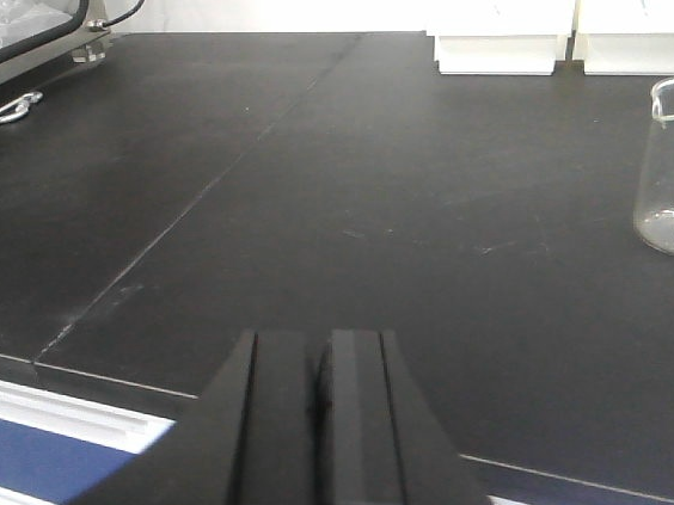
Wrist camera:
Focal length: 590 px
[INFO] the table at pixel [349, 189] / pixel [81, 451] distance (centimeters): 28.3
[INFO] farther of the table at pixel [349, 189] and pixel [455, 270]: table at pixel [349, 189]
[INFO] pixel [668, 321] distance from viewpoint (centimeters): 32.4
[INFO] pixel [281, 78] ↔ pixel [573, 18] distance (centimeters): 35.7
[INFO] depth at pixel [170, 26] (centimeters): 100.7
